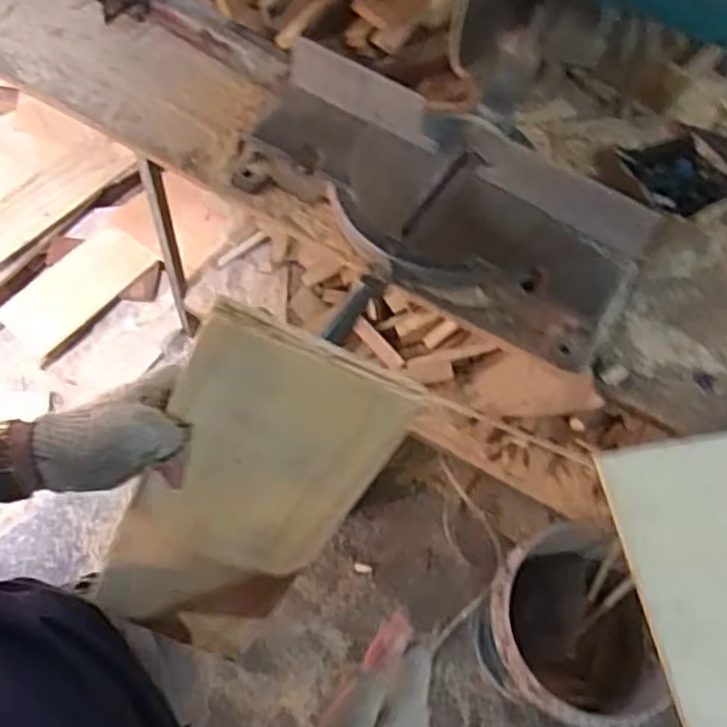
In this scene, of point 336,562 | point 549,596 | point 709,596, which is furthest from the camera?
point 336,562

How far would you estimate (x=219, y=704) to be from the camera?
1285mm

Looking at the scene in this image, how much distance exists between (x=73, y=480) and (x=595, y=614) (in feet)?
3.227

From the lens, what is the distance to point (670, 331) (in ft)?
2.671

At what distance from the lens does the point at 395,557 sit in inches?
57.59

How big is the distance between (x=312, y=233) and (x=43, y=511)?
889mm

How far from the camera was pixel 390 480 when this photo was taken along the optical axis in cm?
147.0

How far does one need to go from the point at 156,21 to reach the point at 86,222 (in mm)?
722

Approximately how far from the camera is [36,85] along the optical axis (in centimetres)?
91.4

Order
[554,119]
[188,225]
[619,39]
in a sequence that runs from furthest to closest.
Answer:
[188,225]
[554,119]
[619,39]

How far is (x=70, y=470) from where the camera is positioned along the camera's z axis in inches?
18.28

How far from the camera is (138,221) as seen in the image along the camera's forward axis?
1.574 meters

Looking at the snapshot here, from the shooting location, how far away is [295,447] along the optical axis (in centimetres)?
47.6

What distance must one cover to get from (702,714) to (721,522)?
170mm

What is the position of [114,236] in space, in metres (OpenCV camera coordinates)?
(-0.533, -0.271, 1.578)

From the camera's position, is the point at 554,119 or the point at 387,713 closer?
the point at 387,713

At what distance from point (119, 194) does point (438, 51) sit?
889mm

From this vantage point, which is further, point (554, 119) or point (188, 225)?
point (188, 225)

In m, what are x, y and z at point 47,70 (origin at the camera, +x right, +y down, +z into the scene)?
(-0.402, -0.373, 0.940)

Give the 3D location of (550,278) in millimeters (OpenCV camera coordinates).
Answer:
(193, -88, 779)

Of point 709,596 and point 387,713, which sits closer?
point 387,713

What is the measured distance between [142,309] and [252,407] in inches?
46.49

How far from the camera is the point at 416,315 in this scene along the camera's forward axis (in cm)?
134.2
